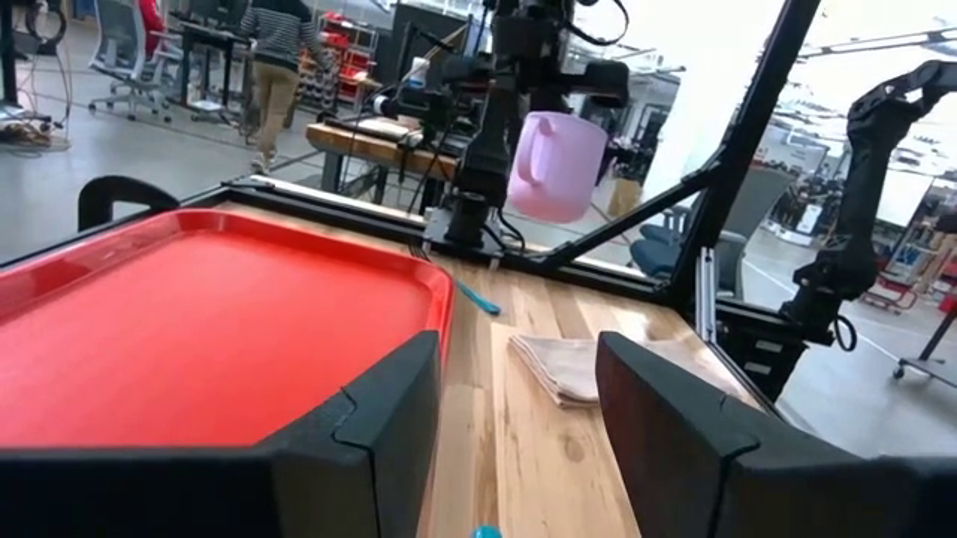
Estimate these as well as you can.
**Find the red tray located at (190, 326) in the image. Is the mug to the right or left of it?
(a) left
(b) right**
b

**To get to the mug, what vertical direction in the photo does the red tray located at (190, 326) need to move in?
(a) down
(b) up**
b

